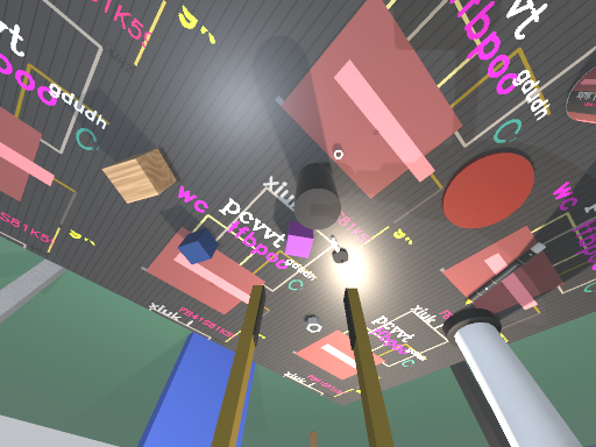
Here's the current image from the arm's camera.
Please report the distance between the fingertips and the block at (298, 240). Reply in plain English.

Distance is 0.163 m.

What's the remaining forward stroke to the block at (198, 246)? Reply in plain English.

The block at (198, 246): 0.146 m.

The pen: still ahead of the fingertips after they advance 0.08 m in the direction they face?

Yes

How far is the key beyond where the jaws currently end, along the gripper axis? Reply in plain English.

0.176 m in the pointing direction.

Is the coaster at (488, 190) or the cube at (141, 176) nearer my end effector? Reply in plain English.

It's the cube that's closer.

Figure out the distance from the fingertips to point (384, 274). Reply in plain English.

I estimate 0.272 m.

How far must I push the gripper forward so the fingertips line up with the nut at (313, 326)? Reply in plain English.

Roughly 0.173 m ahead of the tips.

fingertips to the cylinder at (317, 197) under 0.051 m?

No

